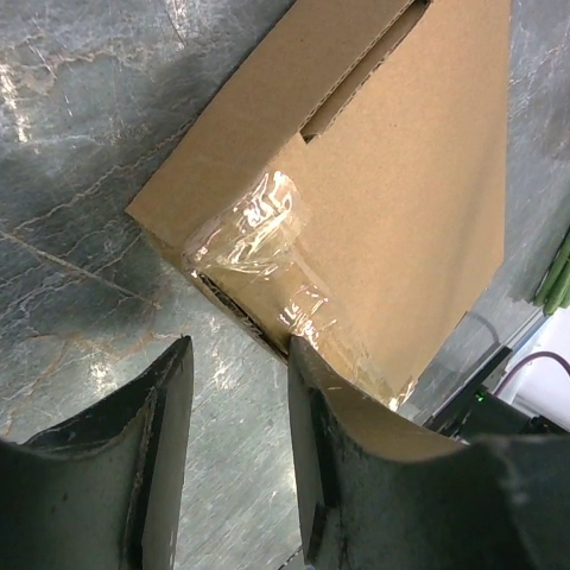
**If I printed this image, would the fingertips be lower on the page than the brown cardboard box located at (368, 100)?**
yes

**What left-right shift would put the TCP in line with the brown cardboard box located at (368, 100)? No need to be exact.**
4 cm to the right

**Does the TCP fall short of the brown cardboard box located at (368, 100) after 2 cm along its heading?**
yes

